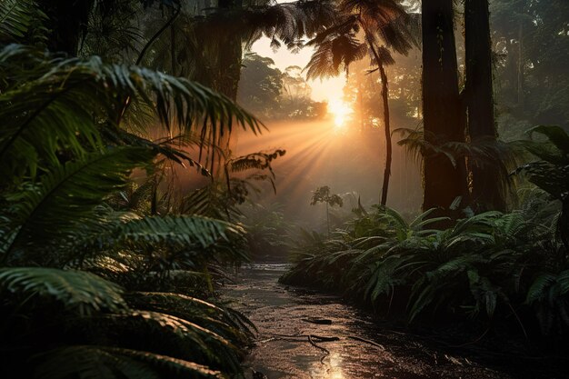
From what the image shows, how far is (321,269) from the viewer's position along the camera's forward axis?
8211 mm

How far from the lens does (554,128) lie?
3.84m

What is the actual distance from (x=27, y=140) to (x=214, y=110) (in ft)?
2.69

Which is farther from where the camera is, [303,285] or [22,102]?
[303,285]

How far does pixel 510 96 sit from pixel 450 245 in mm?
36373

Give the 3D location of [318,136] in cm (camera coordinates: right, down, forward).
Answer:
(350, -542, 4562)

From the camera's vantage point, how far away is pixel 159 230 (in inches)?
74.8

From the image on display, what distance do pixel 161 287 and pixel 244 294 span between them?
4.68 metres

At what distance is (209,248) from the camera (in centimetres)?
261

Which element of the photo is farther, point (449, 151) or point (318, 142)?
point (318, 142)

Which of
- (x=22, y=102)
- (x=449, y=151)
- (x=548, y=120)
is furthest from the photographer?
(x=548, y=120)

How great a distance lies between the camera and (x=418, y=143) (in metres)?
6.84

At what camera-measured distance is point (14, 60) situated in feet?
7.07

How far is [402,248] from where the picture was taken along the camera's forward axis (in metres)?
5.65

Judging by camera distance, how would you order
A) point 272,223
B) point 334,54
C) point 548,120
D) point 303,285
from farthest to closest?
point 548,120, point 272,223, point 334,54, point 303,285

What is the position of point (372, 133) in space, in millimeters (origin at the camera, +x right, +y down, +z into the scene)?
(7246, -4656, 36656)

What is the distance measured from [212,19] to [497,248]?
6.66 metres

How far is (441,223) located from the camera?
6.95 metres

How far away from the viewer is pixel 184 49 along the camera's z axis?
7.66 m

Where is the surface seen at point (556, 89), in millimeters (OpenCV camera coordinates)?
(19902, -7309, 32438)

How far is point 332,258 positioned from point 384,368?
4.38m

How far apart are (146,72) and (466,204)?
653 centimetres

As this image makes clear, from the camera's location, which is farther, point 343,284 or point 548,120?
point 548,120
